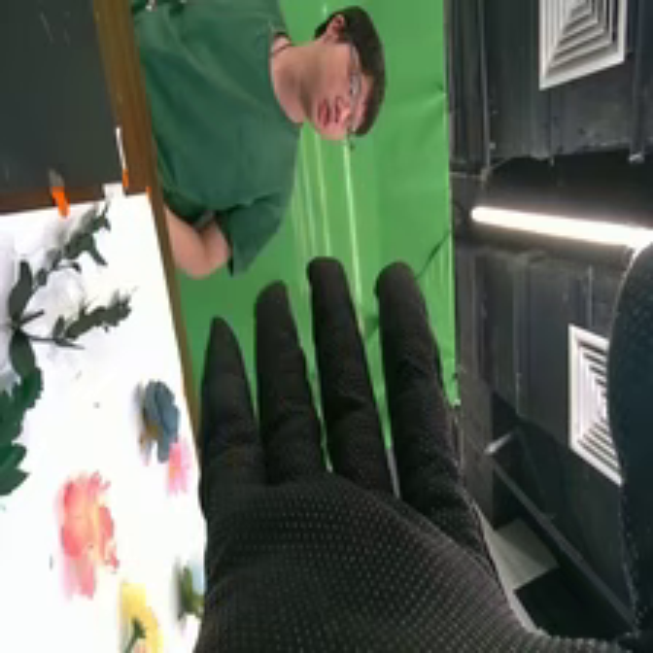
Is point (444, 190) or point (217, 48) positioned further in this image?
point (444, 190)

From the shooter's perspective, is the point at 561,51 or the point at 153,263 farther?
the point at 561,51

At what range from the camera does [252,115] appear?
84.0 cm

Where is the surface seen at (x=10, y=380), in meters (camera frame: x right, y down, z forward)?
(-0.169, 0.017, 0.173)

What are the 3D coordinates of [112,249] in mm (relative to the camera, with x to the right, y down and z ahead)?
(-201, -39, 302)

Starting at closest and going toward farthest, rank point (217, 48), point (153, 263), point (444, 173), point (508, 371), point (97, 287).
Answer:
point (97, 287) < point (153, 263) < point (217, 48) < point (444, 173) < point (508, 371)

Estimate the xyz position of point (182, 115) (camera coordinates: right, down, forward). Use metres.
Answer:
(-0.360, -0.288, 0.800)

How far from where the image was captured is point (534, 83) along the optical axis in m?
2.047

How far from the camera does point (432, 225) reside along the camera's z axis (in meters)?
1.585

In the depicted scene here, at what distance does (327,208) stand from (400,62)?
0.488 meters

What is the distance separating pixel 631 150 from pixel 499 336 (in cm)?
106.2

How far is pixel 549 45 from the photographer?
1.799 meters

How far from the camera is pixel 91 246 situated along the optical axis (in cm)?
26.5

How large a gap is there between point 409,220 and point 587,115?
3.544ft

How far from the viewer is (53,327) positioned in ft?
0.692

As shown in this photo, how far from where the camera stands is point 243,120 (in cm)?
83.4

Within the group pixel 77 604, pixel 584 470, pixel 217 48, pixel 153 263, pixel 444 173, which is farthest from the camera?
pixel 584 470

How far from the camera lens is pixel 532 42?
80.50 inches

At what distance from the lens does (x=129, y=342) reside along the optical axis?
313mm

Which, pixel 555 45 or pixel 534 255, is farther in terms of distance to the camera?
pixel 534 255

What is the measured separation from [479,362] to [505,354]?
0.301 m

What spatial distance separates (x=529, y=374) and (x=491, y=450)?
501 millimetres

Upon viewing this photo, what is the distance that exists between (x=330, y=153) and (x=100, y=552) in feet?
4.480
